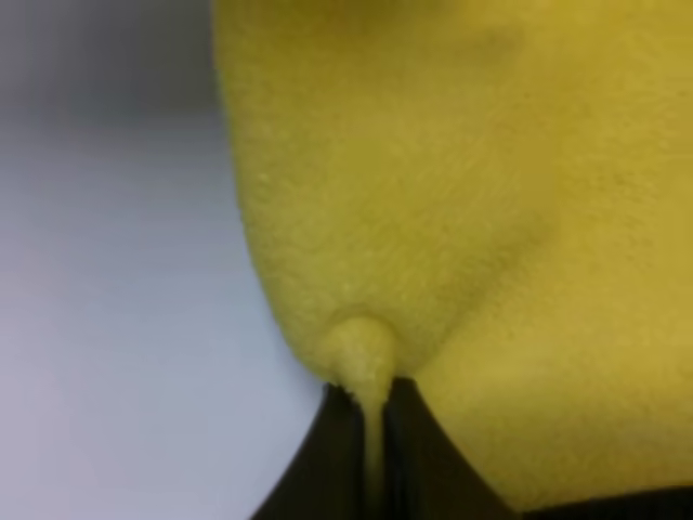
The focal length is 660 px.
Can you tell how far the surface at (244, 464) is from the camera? about 7 inches
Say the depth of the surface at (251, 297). about 6 inches
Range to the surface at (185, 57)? about 6 inches
